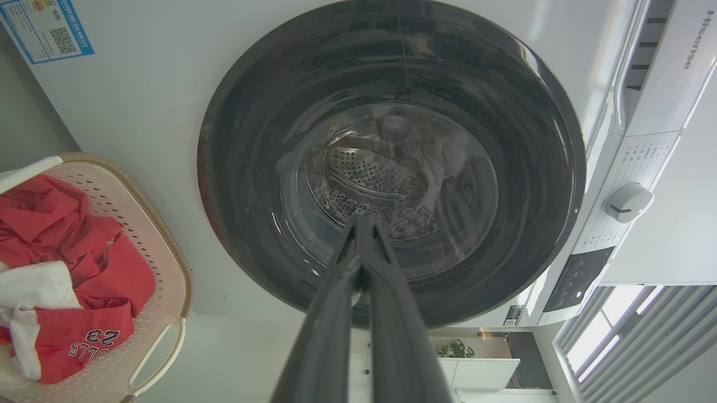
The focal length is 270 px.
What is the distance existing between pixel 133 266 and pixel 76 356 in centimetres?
13.4

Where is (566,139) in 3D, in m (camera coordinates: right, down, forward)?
(0.209, -0.075, 0.270)

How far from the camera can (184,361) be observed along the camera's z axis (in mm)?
620

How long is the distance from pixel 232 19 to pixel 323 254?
33.6cm

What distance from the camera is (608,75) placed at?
0.260 m

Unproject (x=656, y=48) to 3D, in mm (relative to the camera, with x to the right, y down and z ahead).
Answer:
(288, -160, 243)

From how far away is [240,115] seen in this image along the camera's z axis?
0.300m

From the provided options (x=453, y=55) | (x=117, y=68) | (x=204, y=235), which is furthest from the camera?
(x=204, y=235)

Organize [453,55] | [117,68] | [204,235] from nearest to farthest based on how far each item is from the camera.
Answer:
[453,55]
[117,68]
[204,235]

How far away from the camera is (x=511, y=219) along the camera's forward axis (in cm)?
34.5

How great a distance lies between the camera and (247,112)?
299 millimetres

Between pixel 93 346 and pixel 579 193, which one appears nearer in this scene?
pixel 579 193

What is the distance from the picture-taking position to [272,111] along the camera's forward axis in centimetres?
30.4

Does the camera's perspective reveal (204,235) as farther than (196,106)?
Yes

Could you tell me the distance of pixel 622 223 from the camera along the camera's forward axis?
14.21 inches

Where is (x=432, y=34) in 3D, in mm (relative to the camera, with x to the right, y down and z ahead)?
(66, -162, 243)

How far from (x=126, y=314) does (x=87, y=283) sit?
0.068 meters

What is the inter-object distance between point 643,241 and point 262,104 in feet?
1.956

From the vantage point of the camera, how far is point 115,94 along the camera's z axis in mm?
322

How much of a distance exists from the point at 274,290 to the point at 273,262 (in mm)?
63

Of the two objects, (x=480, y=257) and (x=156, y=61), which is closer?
(x=156, y=61)

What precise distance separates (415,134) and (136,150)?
377 millimetres

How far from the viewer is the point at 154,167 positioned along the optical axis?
37.9 centimetres
